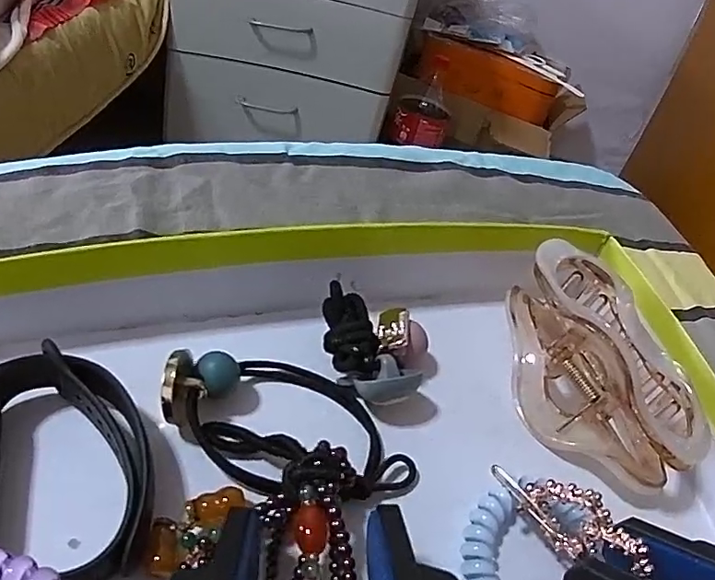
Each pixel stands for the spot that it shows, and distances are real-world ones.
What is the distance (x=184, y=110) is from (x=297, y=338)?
0.89m

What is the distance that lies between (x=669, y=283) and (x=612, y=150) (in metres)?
1.23

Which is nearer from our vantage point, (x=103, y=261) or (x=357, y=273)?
(x=103, y=261)

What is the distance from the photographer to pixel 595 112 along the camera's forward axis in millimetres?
1289

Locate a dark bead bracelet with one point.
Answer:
(318, 555)

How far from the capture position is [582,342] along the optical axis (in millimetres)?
167

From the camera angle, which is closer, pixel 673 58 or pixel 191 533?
pixel 191 533

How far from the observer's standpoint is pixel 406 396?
16.5 centimetres

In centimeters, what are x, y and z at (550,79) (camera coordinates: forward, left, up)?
(106.1, -39.5, 43.9)

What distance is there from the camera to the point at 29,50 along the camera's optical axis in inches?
23.06

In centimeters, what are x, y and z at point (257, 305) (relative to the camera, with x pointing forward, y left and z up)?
(18.1, 3.2, -0.5)

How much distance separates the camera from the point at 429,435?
6.58 inches

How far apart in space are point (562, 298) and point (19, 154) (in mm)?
675

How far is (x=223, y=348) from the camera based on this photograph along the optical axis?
17.0 cm

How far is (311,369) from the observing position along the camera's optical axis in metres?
0.17

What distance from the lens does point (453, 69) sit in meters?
1.06

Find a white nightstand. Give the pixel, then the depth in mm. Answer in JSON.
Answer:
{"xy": [300, 20], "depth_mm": 825}

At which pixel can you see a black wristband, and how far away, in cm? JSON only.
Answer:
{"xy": [43, 464], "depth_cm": 12.7}

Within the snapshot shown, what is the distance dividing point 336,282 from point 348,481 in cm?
6.4

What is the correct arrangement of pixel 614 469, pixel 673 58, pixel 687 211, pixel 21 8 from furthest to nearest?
1. pixel 673 58
2. pixel 687 211
3. pixel 21 8
4. pixel 614 469
